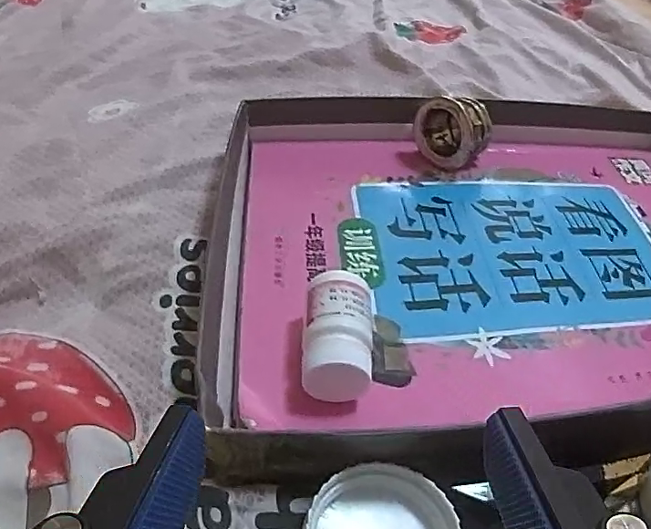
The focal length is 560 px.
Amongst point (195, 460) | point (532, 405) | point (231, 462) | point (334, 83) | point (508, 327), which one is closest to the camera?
point (195, 460)

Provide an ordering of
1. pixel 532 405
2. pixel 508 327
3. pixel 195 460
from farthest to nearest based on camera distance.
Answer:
1. pixel 508 327
2. pixel 532 405
3. pixel 195 460

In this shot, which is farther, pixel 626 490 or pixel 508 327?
pixel 508 327

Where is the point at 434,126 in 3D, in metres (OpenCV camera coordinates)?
(0.066, -0.084, 0.331)

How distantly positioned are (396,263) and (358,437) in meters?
0.116

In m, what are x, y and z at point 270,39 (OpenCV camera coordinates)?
(-0.050, -0.200, 0.472)

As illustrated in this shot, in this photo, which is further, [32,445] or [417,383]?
[417,383]

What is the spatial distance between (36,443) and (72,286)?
0.091m

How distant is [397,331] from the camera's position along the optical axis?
9.34 inches

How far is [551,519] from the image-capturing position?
0.255 ft

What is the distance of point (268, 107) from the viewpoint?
337 mm

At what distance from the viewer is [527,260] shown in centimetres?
26.9

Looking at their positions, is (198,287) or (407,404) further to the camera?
(198,287)

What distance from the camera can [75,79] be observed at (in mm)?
407

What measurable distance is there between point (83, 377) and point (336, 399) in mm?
104

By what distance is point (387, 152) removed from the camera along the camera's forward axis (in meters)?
0.343

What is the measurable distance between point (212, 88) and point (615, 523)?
1.301ft

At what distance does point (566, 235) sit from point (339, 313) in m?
0.151

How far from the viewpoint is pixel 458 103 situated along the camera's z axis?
0.305 m

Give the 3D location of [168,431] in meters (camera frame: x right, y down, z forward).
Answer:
(-0.031, 0.032, 0.103)

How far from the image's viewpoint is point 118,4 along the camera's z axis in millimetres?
539

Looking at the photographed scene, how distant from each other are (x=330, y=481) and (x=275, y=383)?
0.174 feet

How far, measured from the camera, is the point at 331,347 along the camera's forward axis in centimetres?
19.9
